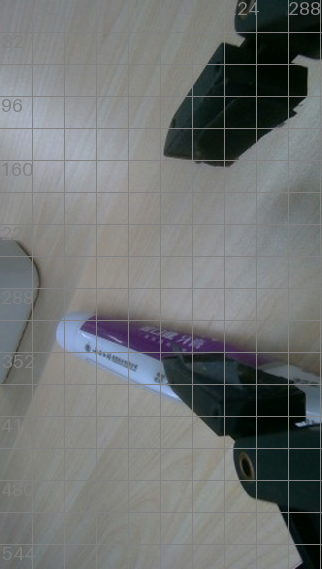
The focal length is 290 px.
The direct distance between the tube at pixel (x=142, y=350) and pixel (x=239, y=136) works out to 101 millimeters.
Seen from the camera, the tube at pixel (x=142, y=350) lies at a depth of 144 millimeters.
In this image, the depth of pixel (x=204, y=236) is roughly 152 millimeters.
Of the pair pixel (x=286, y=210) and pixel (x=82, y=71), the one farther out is pixel (x=82, y=71).
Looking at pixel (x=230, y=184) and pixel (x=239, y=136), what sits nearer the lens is pixel (x=239, y=136).
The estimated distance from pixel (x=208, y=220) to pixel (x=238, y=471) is 114 millimeters.
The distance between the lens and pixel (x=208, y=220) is 150 millimeters.
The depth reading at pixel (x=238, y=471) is 64 millimeters.
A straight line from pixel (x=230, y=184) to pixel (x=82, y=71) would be 144 millimeters long.
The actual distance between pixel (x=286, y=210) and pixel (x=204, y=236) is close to 41 millimeters.
